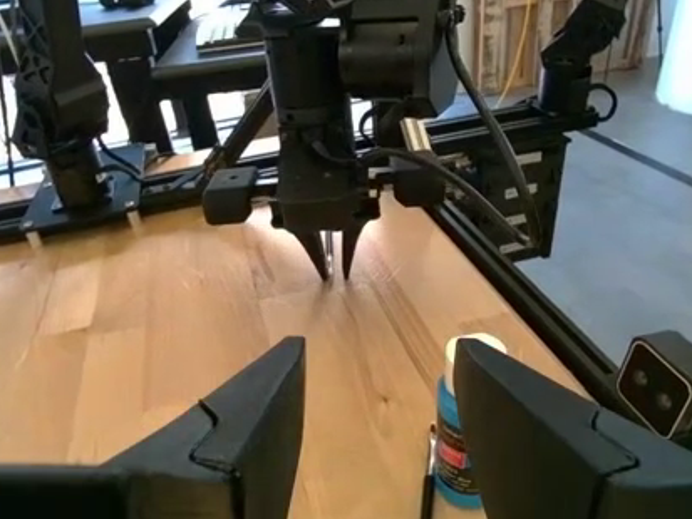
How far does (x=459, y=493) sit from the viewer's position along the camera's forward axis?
0.928ft

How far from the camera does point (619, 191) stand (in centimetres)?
230.6

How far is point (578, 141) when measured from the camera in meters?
2.79

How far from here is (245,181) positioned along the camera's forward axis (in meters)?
0.43

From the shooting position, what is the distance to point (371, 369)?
1.257 feet

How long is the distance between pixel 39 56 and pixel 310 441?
429mm

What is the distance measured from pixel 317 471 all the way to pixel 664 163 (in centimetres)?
268.8

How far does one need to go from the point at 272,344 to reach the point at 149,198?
11.41 inches

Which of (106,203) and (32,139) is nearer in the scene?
(32,139)

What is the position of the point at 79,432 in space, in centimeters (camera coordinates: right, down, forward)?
(-17.8, 11.6, 35.3)

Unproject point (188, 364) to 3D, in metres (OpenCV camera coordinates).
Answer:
(-0.118, 0.078, 0.400)

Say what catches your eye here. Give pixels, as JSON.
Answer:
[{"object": "bottle", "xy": [456, 447]}]

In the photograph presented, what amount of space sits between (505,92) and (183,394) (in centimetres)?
347.9

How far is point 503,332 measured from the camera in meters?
0.41

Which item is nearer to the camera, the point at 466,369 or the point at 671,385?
the point at 466,369

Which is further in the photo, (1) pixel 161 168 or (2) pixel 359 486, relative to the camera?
(1) pixel 161 168

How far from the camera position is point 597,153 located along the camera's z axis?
104.44 inches

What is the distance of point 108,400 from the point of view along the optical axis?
1.229 ft
